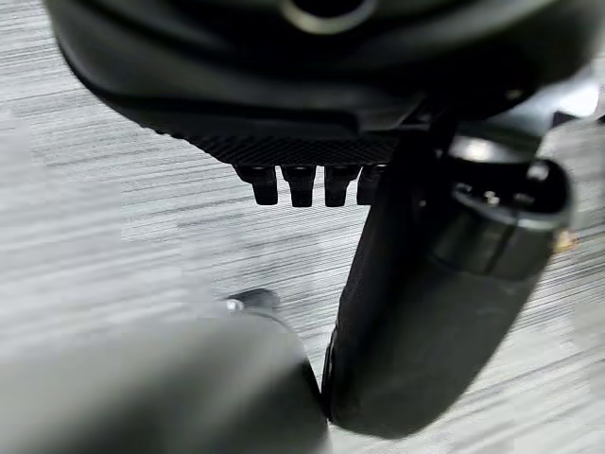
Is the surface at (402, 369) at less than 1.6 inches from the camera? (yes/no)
No.
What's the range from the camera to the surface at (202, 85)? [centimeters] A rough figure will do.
5
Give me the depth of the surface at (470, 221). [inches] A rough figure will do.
2
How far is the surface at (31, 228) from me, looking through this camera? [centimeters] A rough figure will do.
54
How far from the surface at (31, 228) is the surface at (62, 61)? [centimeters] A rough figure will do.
35
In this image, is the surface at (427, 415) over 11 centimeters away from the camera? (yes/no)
No.
